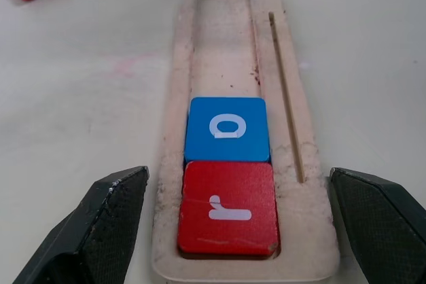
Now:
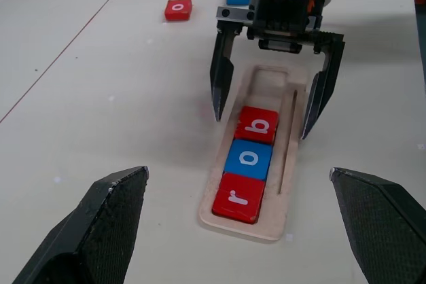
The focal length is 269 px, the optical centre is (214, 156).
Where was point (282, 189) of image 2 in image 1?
[307, 172]
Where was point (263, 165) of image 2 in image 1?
[259, 134]
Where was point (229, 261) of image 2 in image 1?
out of view
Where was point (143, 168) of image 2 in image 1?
on the gripper
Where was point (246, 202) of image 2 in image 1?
[248, 215]
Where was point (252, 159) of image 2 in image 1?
[235, 127]
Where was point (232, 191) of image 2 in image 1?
[213, 198]
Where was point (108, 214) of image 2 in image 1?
on the gripper
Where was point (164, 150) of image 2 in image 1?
[56, 144]
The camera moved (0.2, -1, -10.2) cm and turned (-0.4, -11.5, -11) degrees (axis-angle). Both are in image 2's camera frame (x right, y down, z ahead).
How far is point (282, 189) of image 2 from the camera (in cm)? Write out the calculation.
Same point in image 1: (307, 172)
Lens distortion: small
Without the rotation = (307, 172) rotated by (0.4, 11.5, 11) degrees = (367, 196)
Shift in x = 367 - 282 = 85 px
Pixels from centre = 367 - 214 = 153 px
Depth = (focal length × move right - pixels from centre × move ahead) / shift = (269 × 0.2 - 153 × (-10.2)) / 85 = (53.8 - (-1560.6)) / 85 = 1614.4 / 85 = 19.0 cm
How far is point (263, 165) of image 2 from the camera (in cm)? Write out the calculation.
Same point in image 1: (259, 134)
Lens distortion: small
Without the rotation = (259, 134) rotated by (0.4, 11.5, 11) degrees = (321, 146)
Shift in x = 321 - 263 = 58 px
Pixels from centre = 321 - 214 = 107 px
Depth = (focal length × move right - pixels from centre × move ahead) / shift = (269 × 0.2 - 107 × (-10.2)) / 58 = (53.8 - (-1091.4)) / 58 = 1145.2 / 58 = 19.7 cm
